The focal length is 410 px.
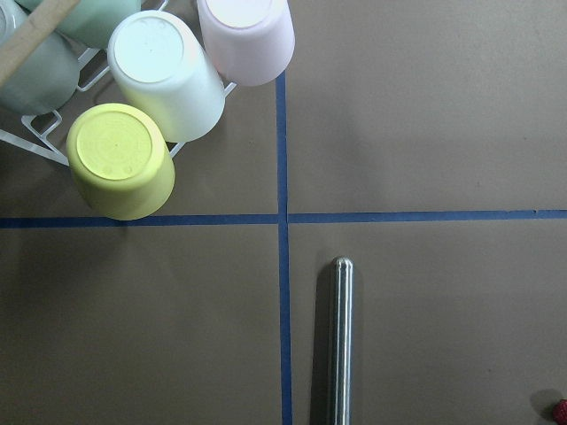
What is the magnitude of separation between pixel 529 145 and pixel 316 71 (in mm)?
238

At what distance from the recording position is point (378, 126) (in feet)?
1.401

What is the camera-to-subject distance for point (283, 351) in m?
0.406

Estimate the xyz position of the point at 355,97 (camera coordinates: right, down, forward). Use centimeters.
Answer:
(7.4, -12.2, 42.8)

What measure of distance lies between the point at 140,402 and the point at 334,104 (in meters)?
0.351

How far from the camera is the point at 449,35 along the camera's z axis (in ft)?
1.436

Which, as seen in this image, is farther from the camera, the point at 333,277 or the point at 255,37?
the point at 333,277

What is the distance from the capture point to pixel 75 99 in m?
0.407

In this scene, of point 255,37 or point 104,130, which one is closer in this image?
point 104,130

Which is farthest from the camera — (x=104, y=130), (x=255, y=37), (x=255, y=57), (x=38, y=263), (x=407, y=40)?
(x=407, y=40)

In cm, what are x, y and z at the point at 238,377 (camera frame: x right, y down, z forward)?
(-4.4, 15.9, 40.1)

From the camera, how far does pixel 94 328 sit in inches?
15.61

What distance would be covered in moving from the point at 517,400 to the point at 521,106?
1.002 feet

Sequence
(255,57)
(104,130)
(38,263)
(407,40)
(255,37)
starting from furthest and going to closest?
(407,40) → (38,263) → (255,57) → (255,37) → (104,130)

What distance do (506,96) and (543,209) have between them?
125 millimetres

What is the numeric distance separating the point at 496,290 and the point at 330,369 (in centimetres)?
18.9

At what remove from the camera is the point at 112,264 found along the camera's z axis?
0.401 metres

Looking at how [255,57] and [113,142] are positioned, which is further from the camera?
[255,57]

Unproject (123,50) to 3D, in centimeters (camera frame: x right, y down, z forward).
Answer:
(-10.0, -10.3, 25.8)

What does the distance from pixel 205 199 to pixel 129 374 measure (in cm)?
18.4

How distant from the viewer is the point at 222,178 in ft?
1.358

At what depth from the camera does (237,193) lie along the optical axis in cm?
41.4

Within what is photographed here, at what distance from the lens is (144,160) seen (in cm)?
25.7
